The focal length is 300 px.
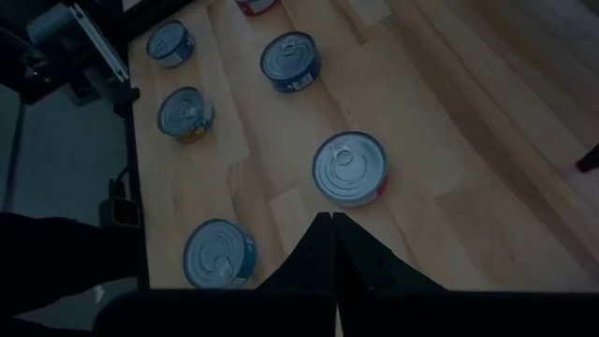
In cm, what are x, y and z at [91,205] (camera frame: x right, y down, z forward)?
(-117.6, 19.8, 169.9)

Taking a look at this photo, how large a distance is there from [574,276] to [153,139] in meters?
0.576

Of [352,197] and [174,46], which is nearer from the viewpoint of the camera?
[352,197]

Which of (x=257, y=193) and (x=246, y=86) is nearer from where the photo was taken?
(x=257, y=193)

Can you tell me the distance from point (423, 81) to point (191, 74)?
0.393 m

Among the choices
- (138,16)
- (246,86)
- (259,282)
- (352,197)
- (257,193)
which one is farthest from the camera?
(138,16)

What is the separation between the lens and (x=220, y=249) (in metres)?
0.362

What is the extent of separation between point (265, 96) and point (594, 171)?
39.8 cm

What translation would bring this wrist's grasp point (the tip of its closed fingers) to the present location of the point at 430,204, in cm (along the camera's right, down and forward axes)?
(13.3, 1.9, 22.3)

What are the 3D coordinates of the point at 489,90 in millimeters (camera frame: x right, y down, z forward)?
(224, -94, 353)

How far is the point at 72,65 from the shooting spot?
0.665 meters

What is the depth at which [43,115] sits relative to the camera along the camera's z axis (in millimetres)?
2217

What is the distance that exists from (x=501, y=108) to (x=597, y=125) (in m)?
0.085

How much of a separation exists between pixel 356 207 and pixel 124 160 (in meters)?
0.421

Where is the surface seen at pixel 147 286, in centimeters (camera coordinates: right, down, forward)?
(-20.9, 16.1, 41.5)

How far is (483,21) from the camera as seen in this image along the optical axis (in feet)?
1.272

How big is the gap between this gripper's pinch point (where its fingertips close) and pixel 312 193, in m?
0.275

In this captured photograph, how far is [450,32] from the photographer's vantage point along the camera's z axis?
39.8 cm

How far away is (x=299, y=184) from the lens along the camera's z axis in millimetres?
394

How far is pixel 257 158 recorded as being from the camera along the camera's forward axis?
431 mm

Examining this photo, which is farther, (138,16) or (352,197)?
(138,16)

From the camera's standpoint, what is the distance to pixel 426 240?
32.1 centimetres

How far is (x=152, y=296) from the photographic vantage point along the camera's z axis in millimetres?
34

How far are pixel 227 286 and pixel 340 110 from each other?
0.867ft

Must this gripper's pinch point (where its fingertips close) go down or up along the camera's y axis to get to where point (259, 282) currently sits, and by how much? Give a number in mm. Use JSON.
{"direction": "down", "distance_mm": 117}

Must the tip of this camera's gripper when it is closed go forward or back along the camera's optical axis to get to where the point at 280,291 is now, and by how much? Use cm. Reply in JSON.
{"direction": "back", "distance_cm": 7.5}

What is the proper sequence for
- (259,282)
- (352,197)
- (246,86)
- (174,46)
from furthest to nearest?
(174,46) → (246,86) → (259,282) → (352,197)
